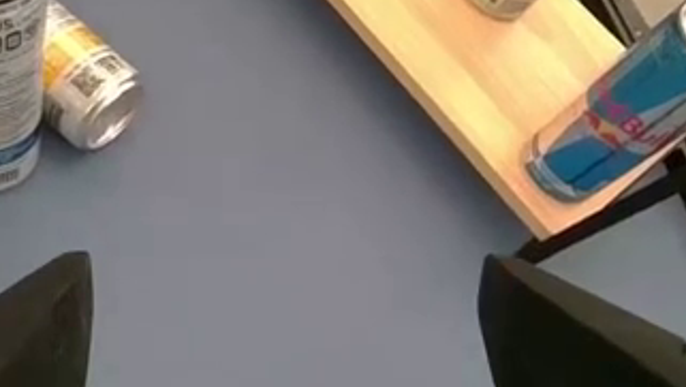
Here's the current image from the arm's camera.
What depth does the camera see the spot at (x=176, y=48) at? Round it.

The depth is 46cm.

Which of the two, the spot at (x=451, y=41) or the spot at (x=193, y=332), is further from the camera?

Looks like the spot at (x=451, y=41).

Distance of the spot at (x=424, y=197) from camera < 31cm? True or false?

False.

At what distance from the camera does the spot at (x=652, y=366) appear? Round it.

The camera is 8cm from the spot at (x=652, y=366).

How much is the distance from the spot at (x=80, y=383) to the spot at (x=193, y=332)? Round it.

Best guess: 29cm.

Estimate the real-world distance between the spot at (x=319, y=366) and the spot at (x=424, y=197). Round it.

Best guess: 14cm.

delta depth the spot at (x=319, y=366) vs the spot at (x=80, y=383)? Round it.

Roughly 30cm.

